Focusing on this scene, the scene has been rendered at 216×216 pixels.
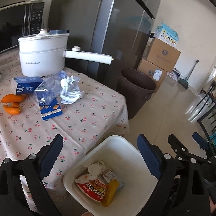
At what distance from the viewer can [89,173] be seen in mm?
354

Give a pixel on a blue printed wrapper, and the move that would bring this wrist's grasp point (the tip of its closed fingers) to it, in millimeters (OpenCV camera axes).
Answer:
[50, 103], offset (-138, -48, 103)

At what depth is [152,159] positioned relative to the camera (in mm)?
75

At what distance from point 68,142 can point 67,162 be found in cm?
4.6

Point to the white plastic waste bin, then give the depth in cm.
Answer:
(133,149), 28.9 cm

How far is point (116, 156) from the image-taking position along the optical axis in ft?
1.20

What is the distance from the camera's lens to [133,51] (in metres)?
0.79

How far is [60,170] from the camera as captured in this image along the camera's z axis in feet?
0.49

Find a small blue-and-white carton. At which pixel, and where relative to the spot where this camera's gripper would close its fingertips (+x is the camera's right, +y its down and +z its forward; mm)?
[25, 85], offset (-222, -100, 85)

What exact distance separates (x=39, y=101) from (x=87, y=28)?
443 millimetres

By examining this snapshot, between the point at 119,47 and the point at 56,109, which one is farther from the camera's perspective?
the point at 119,47

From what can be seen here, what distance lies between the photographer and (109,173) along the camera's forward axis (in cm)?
41.7

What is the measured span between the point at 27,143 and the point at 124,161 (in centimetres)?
32.8

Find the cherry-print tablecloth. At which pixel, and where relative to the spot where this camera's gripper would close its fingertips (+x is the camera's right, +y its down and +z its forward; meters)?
(17, 132), offset (-0.201, 0.024, 0.035)

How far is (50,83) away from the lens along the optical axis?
234 millimetres

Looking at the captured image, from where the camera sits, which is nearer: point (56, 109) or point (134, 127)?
point (56, 109)

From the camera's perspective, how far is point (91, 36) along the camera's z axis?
0.42m

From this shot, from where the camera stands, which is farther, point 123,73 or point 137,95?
point 123,73

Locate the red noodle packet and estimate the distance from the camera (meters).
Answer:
[91, 187], 0.312 meters

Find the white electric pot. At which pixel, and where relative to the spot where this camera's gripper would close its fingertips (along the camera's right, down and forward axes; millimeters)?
(42,55), offset (-220, -227, 145)

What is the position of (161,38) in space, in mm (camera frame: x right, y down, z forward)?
(570, -722, 778)

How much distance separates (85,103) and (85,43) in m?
0.38

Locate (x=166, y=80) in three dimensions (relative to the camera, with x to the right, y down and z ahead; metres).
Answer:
(1.129, -0.525, 1.685)
